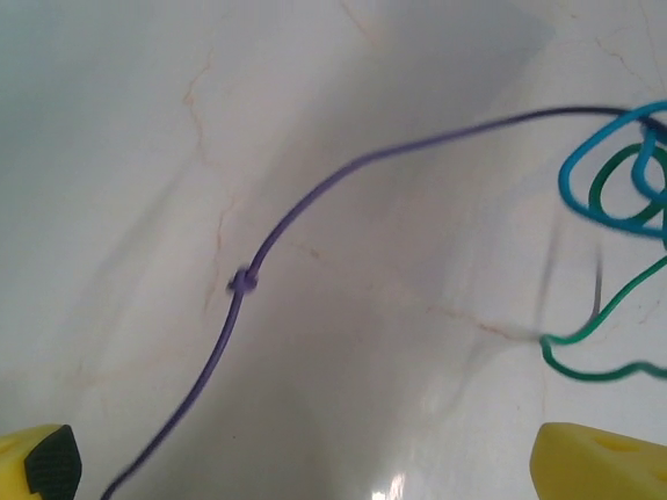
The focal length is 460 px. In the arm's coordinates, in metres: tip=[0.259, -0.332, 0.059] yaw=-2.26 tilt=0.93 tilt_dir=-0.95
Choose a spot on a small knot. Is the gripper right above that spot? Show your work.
Small knot: at (244, 282)
Spot straight below the gripper: (256, 459)
Offset right in the image ≈ -0.007 m
Offset up in the image ≈ 0.054 m
Image right, in the arm's axes = (cos(yaw), sin(yaw)) = (cos(-2.26), sin(-2.26)) = (-0.636, -0.772)
Image up, in the arm's axes = (-sin(yaw), cos(yaw)) = (0.772, -0.636)
Move = offset right × image right + offset up × image up = -0.007 × (-0.636, -0.772) + 0.054 × (0.772, -0.636) = (0.046, -0.029) m
Goal = tip + move = (0.259, -0.332) + (0.046, -0.029) = (0.305, -0.361) m
Length of the move = √(0.046² + (-0.029)²) = 0.054 m
Lined up (within 0.02 m)? 0.054 ≥ 0.02, so no
